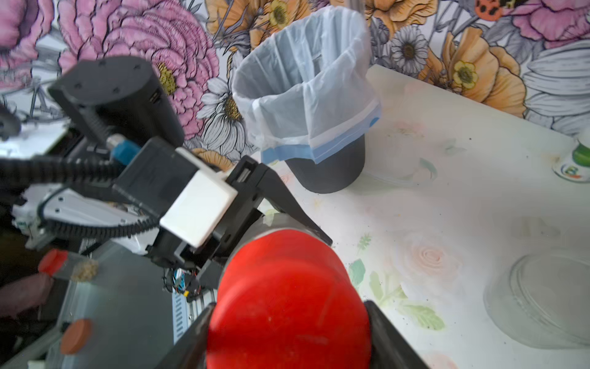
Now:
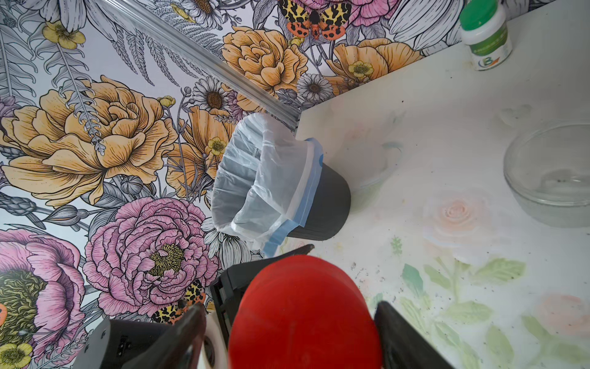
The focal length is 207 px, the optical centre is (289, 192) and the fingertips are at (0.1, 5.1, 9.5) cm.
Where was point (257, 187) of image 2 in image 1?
[309, 89]
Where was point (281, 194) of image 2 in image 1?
[322, 117]
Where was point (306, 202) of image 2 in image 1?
[334, 146]
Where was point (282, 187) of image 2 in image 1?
[329, 111]
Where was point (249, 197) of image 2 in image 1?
[293, 91]
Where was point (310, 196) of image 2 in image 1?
[340, 145]
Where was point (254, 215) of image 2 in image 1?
[283, 113]
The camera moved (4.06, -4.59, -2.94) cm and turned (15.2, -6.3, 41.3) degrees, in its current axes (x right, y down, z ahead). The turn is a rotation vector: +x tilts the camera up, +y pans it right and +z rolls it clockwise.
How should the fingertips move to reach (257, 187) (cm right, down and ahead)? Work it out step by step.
Match in image 1: (309, 89)
Lens distortion: small, but non-square pixels can throw off triangulation
Depth: about 32.7 cm
Right of the camera = (x - centre x) * depth / focal length = (257 - 289) * 32.7 / 207 = -5.1 cm
Down from the camera = (y - centre y) * depth / focal length = (187 - 192) * 32.7 / 207 = -0.8 cm
From the fingertips = (right, down, depth) - fingertips = (-5.1, -0.8, 32.7) - (0.1, 5.1, 9.5) = (-5.2, -5.9, 23.2) cm
Between the fingers? no
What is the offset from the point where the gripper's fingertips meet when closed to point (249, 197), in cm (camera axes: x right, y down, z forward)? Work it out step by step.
Match in image 1: (293, 91)
Lens distortion: small, but non-square pixels can throw off triangulation
Depth: about 33.3 cm
Right of the camera = (x - centre x) * depth / focal length = (249 - 289) * 33.3 / 207 = -6.4 cm
Down from the camera = (y - centre y) * depth / focal length = (197 - 192) * 33.3 / 207 = 0.8 cm
From the fingertips = (right, down, depth) - fingertips = (-6.4, 0.8, 33.3) - (0.1, 5.1, 9.5) = (-6.5, -4.3, 23.8) cm
Between the fingers? no
